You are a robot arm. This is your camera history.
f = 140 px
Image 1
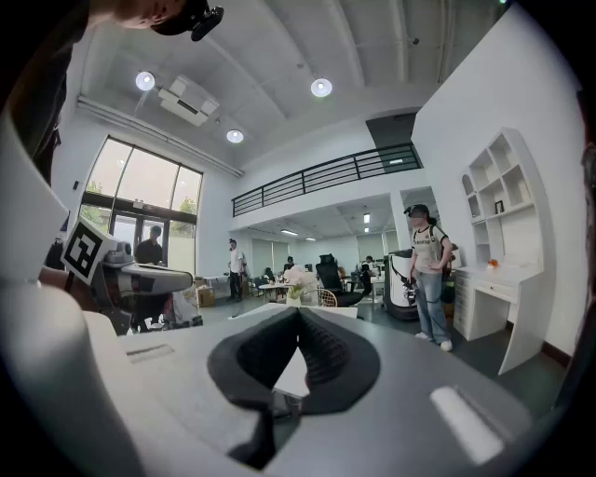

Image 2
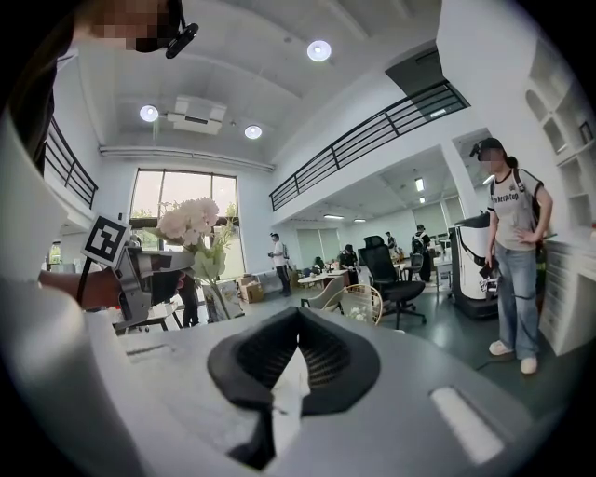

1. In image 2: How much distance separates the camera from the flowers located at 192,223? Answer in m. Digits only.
0.20
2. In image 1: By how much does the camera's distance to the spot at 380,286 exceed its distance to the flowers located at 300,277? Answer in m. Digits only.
2.36
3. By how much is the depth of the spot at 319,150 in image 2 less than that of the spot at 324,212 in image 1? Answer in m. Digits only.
0.91
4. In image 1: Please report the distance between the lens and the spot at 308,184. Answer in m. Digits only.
4.05
